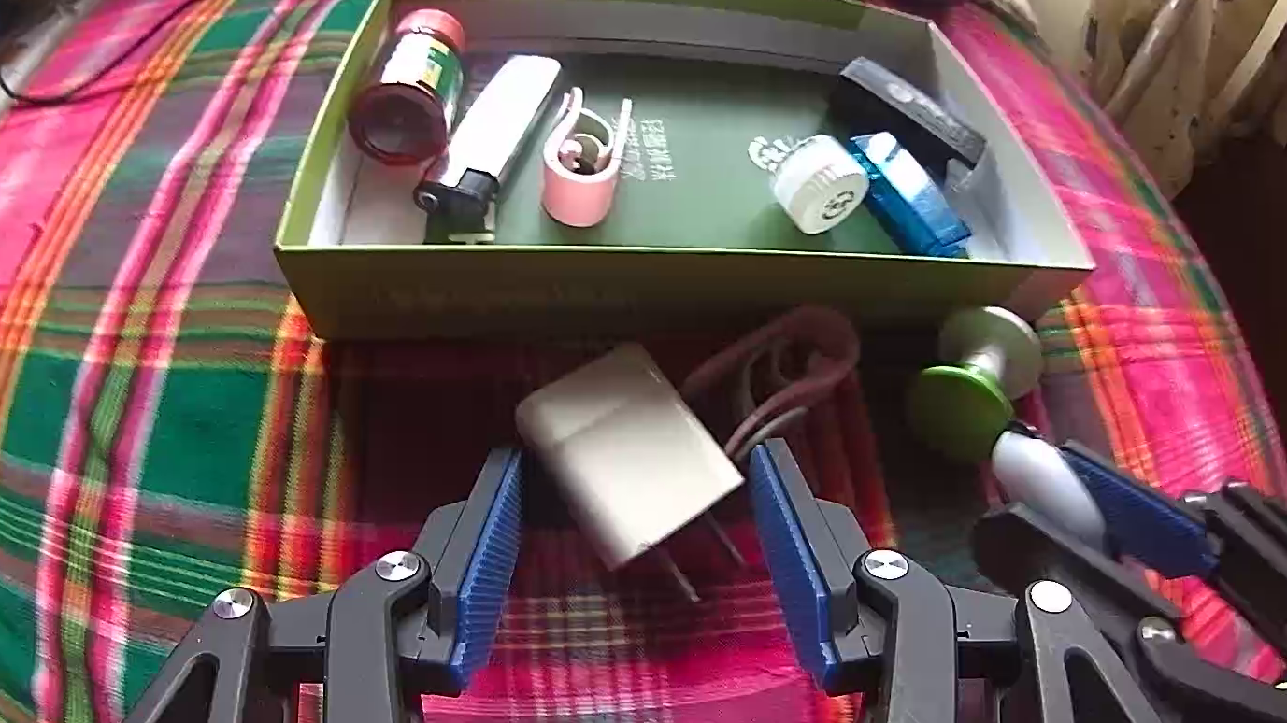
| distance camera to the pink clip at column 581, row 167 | 0.17 meters. |
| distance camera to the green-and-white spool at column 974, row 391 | 0.12 meters. |
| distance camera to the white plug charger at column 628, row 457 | 0.11 meters. |
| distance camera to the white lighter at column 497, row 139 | 0.17 meters. |
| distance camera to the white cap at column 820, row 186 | 0.16 meters. |
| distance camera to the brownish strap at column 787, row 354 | 0.14 meters. |
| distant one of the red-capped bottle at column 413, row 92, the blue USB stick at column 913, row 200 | The blue USB stick. |
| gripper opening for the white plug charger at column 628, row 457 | 0.03 meters. |
